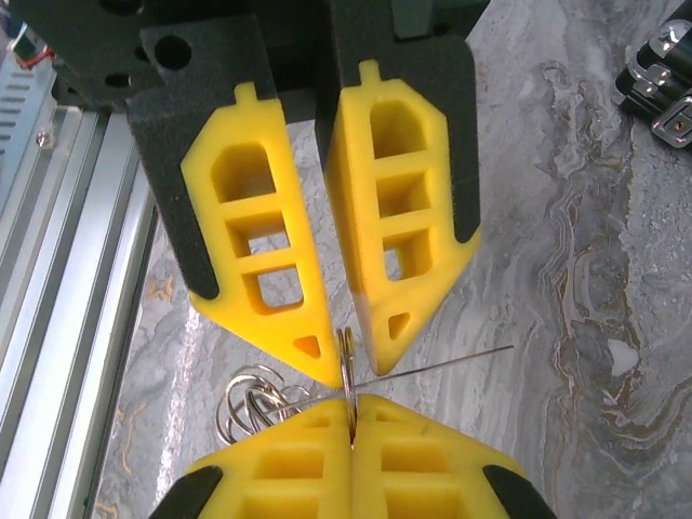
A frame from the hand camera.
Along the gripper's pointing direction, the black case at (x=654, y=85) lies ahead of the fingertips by 23 centimeters.
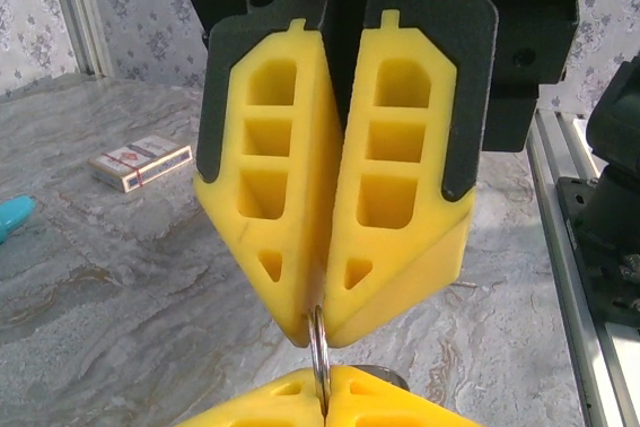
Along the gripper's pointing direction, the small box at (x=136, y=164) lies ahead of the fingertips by 36 centimeters.
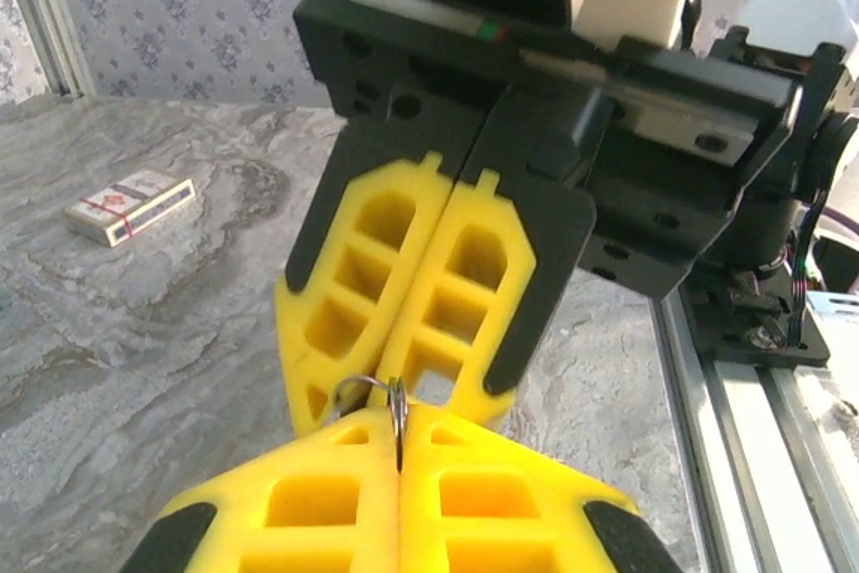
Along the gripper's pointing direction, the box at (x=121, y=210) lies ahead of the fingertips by 35 centimeters.
